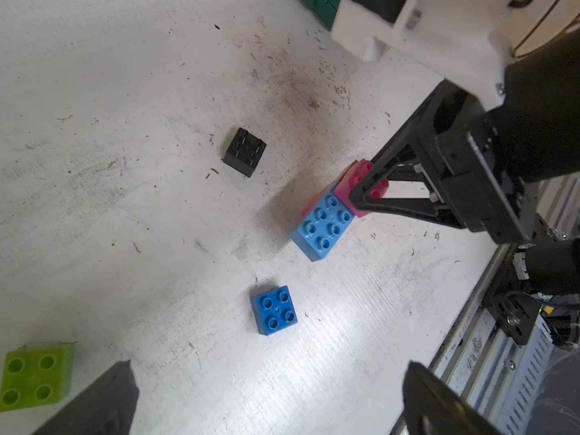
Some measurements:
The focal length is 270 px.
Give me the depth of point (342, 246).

I'd estimate 29.8 centimetres.

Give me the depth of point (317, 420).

I'd estimate 23.8 centimetres.

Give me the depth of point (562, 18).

I'd estimate 48.5 centimetres.

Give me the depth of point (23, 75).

I'd estimate 21.4 centimetres.

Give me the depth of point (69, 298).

I'd estimate 18.7 centimetres.

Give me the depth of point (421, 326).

I'd estimate 31.1 centimetres.

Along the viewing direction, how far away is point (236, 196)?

It's about 26.4 centimetres away.

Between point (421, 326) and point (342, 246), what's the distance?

Around 12.3 centimetres.

